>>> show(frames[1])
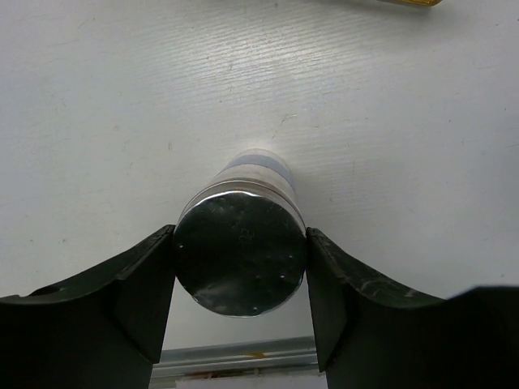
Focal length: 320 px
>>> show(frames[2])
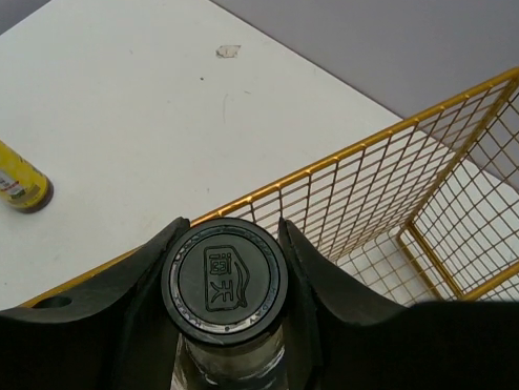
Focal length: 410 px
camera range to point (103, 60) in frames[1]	26 cm.
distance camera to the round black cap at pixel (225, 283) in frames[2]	10 cm.
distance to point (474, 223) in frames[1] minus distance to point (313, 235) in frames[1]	14 cm.
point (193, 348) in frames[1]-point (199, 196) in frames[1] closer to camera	Point (199, 196) in frames[1].
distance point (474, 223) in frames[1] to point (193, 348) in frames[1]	29 cm.
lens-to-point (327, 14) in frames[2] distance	42 cm.
